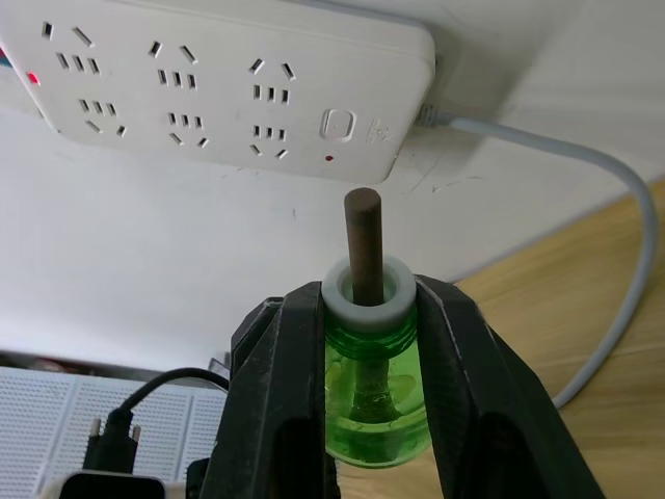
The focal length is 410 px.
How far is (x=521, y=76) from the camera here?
0.205 m

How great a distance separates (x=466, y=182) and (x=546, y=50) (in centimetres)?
11.1

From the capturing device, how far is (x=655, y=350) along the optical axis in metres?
0.238

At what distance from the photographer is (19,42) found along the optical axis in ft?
0.554

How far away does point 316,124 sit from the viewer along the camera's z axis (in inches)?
7.97

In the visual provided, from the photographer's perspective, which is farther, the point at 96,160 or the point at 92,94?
the point at 96,160

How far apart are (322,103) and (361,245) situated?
128 millimetres

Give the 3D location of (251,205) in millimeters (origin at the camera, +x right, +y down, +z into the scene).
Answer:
(-65, -39, 331)

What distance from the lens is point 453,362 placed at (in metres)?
0.068

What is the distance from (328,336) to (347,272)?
1.5 centimetres

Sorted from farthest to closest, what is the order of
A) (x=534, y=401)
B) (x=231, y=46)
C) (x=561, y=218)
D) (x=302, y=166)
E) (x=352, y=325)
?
(x=561, y=218) > (x=302, y=166) > (x=231, y=46) > (x=352, y=325) > (x=534, y=401)

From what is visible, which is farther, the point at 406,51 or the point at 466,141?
the point at 466,141

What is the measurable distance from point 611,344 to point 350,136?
21.5cm

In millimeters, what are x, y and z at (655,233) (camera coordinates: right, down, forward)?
(203, -13, 250)

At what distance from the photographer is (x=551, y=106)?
0.721ft

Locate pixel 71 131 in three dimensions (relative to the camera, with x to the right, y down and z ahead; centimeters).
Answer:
(-13.9, -6.5, 21.4)

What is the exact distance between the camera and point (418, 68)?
0.561 feet

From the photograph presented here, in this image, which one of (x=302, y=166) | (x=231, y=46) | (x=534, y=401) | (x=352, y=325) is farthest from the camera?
(x=302, y=166)

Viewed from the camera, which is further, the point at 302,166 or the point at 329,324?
the point at 302,166

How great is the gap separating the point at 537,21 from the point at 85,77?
0.206 metres

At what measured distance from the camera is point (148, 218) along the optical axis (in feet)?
1.193

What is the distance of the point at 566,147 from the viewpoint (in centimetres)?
23.1

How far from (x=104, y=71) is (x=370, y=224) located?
0.167 m
